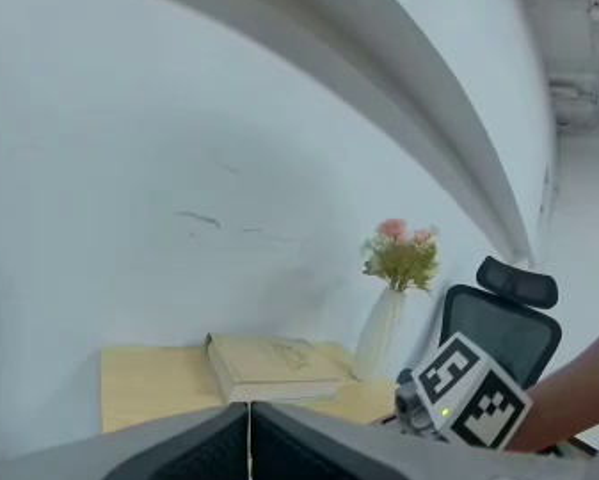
**Question:** What is the distance between the camera and the spot at pixel (247, 351)? (in mm)
**Answer:** 444

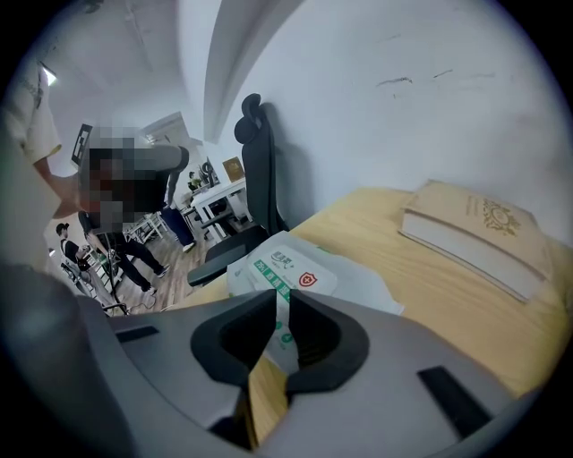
**Question:** What is the distance between the camera and the spot at pixel (394, 155)? (in mm)
**Answer:** 246

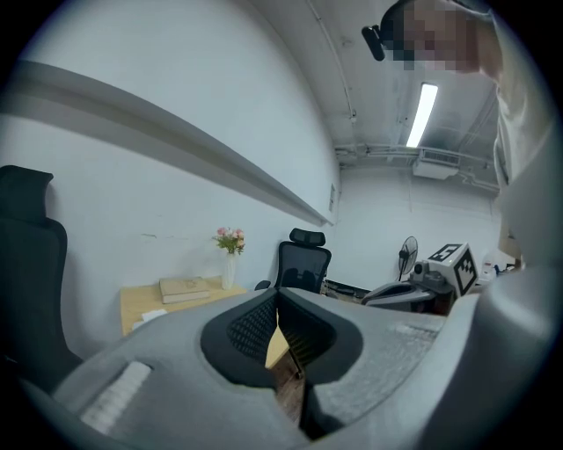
**Question:** What is the distance between the camera and the spot at pixel (289, 123)? (in mm)
**Answer:** 1051

